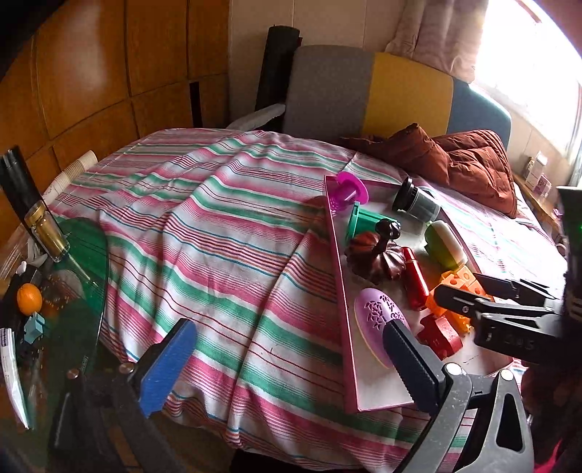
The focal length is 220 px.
How much distance lies between the spot at pixel (349, 170) and the spot at pixel (258, 108), point to point? In inches, please. Tell me briefly.
Roughly 36.6 inches in a straight line.
What depth does the camera see the spot at pixel (349, 170) at? In inches, please. Tell me briefly.
The depth is 15.2 inches.
The spot at pixel (196, 108) or the spot at pixel (99, 236): which one is nearer the camera? Tell me briefly.
That would be the spot at pixel (99, 236).
Guess how far the spot at pixel (184, 282) is from the lens. In inches, please. Tell me briefly.
Maybe 8.5 inches.
With the spot at pixel (172, 169) as zero, what's the depth of the spot at pixel (258, 108)? In inches, please. Tell me briefly.
The gap is 24.7 inches.
The spot at pixel (333, 411) — depth? In inches, please. Tell me briefly.
Around 5.5 inches.
